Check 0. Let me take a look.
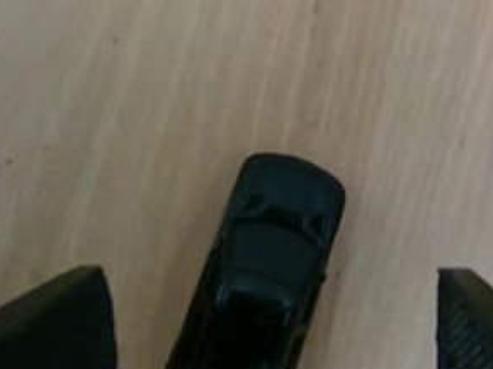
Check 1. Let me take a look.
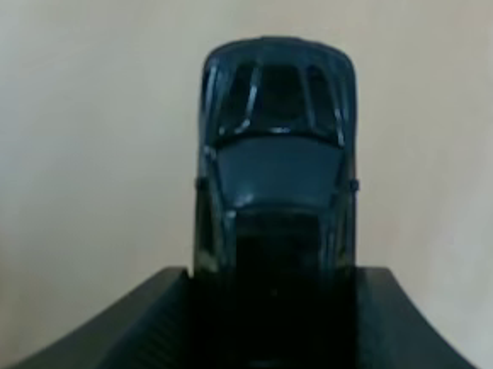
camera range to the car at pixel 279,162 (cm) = 10.5
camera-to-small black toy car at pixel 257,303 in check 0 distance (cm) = 15.0
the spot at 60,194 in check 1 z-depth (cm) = 25.6
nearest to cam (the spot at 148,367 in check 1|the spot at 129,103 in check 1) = spot at 148,367 in check 1
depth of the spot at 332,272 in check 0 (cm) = 17.4
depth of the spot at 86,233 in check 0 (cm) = 17.3
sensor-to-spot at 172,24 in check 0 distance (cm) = 17.7
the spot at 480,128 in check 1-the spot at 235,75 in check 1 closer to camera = spot at 235,75 in check 1
